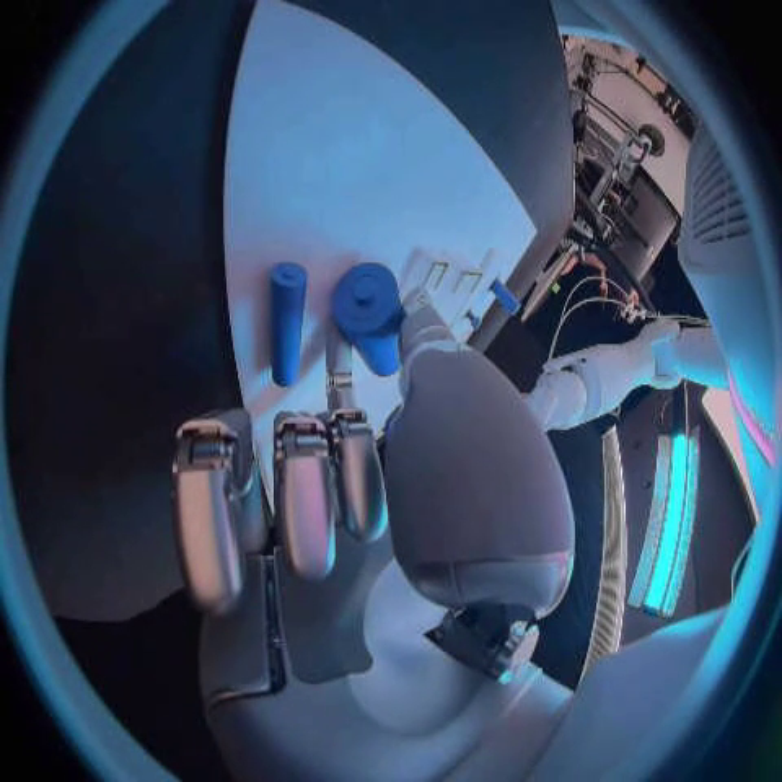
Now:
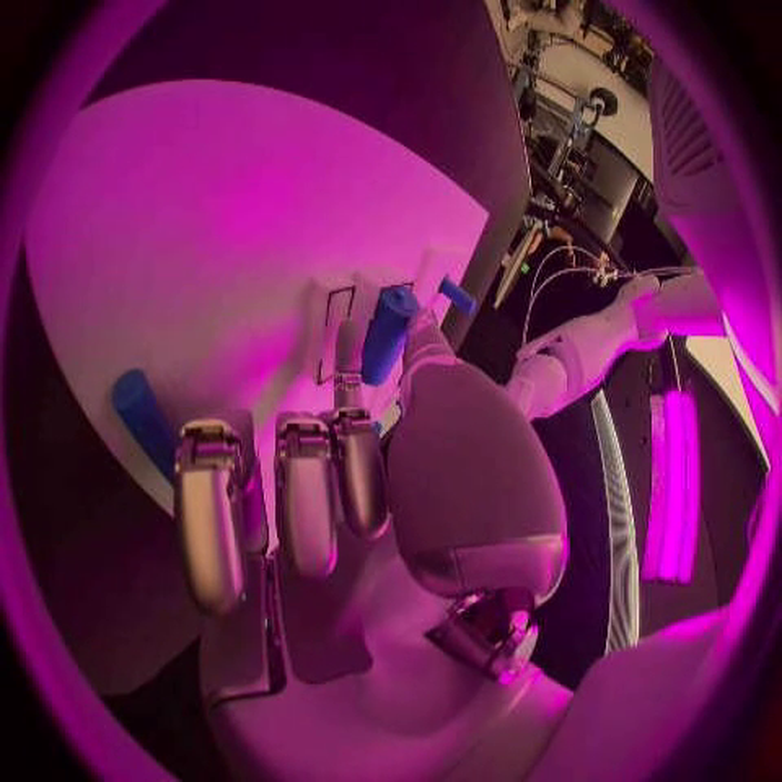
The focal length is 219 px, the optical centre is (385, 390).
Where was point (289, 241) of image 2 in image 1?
[416, 215]
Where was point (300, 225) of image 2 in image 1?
[425, 206]
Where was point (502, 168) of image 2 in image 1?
[554, 192]
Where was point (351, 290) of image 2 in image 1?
[446, 266]
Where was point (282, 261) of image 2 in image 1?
[408, 228]
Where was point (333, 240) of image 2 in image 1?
[439, 224]
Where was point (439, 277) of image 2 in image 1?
[493, 277]
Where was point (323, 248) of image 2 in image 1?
[432, 228]
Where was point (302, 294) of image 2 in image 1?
[410, 258]
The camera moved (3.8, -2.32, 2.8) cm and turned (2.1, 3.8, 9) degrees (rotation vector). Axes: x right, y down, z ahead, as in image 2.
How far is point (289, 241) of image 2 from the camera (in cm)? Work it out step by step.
In image 1: (416, 215)
Lens distortion: too large to triangulate
Depth by eye ≈ 7.8 cm
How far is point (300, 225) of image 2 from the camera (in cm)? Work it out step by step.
In image 1: (425, 206)
Lens distortion: too large to triangulate
Depth by eye ≈ 7.8 cm
